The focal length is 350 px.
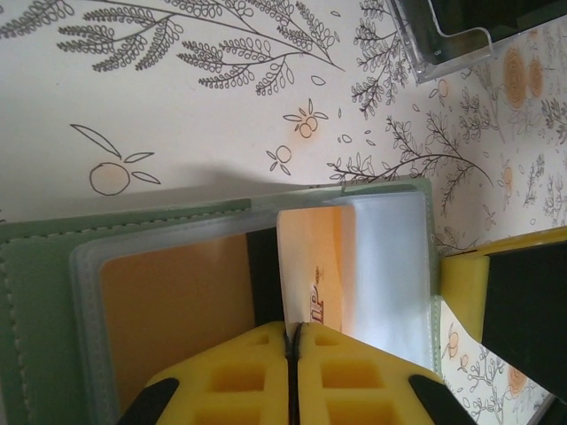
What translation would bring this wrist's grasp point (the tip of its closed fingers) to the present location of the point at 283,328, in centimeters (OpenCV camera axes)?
(-0.3, -0.6, -0.8)

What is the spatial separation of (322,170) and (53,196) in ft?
0.265

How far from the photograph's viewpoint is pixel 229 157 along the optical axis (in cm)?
10.0

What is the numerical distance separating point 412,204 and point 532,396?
0.233 meters

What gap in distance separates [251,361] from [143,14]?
85mm

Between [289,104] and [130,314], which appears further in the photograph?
[289,104]

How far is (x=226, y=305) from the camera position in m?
0.091

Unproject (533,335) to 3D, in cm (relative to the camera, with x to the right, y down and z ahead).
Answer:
(8.7, 4.3, 12.0)

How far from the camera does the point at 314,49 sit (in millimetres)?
119

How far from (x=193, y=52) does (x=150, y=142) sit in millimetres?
28

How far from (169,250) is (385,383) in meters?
0.055

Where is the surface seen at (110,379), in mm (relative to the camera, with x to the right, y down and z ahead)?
(-40, 38, 77)

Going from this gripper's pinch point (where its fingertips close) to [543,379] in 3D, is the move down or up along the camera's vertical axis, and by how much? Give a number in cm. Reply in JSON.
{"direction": "down", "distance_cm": 2.4}

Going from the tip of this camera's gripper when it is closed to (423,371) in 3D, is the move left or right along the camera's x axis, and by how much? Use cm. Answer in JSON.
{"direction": "right", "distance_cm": 2.4}

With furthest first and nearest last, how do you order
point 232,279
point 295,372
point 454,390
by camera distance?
point 454,390 → point 232,279 → point 295,372

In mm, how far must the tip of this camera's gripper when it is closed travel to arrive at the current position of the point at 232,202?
42

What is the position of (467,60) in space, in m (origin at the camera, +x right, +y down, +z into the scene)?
(0.076, -0.064, 0.144)

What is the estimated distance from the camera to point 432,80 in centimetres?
16.6

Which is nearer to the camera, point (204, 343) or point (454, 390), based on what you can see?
point (204, 343)

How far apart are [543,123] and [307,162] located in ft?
0.816

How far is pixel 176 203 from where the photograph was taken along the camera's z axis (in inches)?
3.57

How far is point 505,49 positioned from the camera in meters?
0.218

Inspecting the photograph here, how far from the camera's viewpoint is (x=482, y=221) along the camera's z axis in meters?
0.203

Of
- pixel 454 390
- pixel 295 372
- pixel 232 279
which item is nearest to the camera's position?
pixel 295 372

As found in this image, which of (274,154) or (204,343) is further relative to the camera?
(274,154)

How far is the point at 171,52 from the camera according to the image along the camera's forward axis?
0.089 m

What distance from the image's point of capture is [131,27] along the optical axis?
0.083 meters
